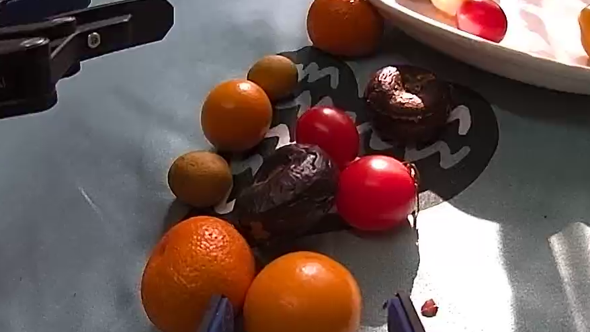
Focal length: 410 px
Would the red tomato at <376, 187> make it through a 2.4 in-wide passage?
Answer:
Yes.
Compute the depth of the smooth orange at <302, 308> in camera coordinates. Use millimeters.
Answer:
120
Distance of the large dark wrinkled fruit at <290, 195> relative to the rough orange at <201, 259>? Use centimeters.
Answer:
3.9
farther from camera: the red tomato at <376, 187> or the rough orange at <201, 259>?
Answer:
red tomato
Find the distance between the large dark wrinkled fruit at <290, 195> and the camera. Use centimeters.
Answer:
14.7
